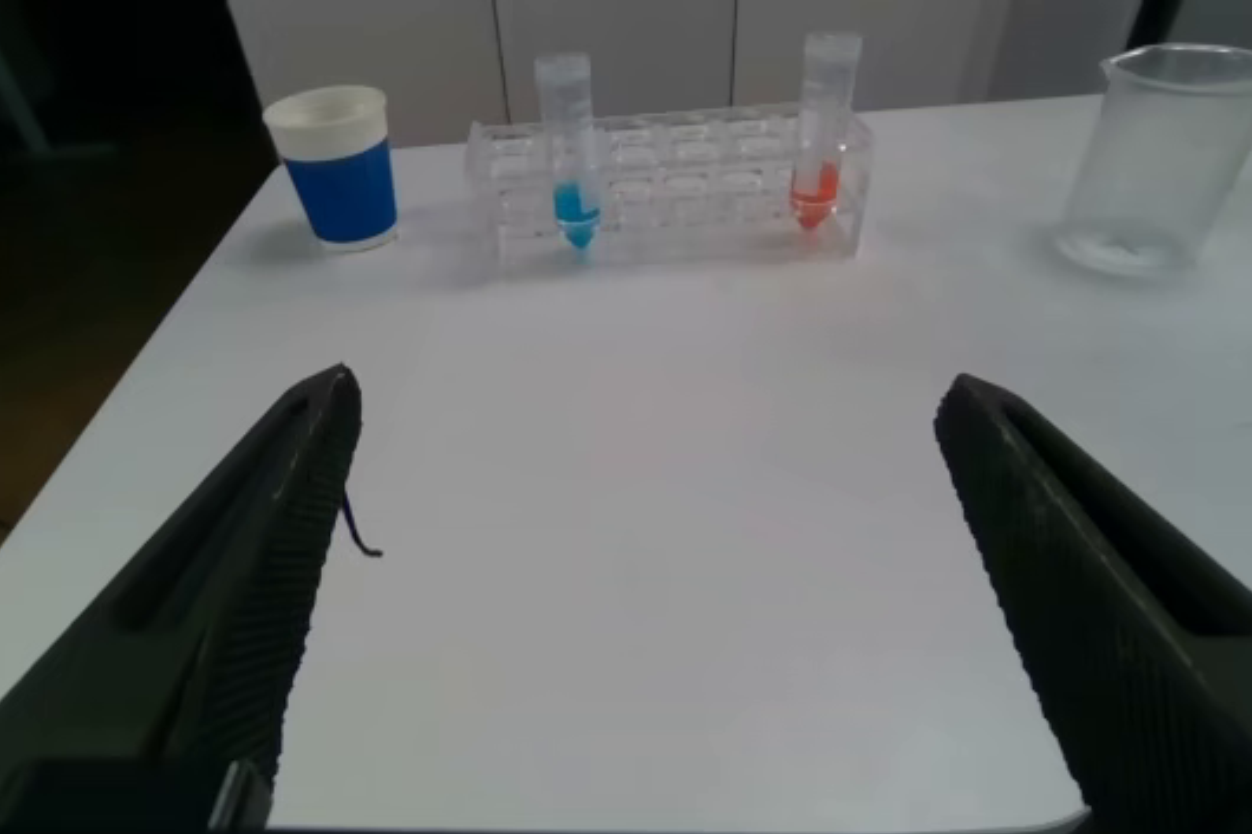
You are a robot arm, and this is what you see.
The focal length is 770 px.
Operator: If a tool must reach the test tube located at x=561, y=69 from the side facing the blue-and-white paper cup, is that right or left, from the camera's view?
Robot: left
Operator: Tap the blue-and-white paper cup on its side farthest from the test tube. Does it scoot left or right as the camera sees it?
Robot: right
